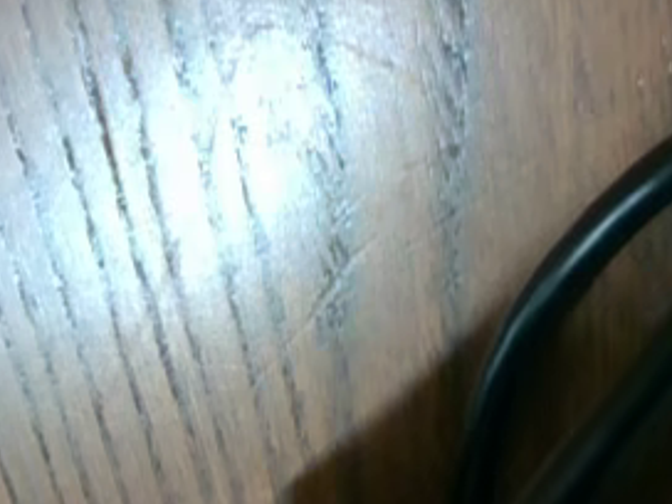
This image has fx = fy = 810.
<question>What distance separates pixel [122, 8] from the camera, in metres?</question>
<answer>Approximately 0.08 metres</answer>
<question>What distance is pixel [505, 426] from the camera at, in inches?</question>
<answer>Approximately 3 inches</answer>
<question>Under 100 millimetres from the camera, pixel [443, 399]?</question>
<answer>Yes</answer>
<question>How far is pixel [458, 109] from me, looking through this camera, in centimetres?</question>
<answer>Approximately 8 centimetres</answer>
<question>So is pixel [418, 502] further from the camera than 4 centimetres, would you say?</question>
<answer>Yes</answer>
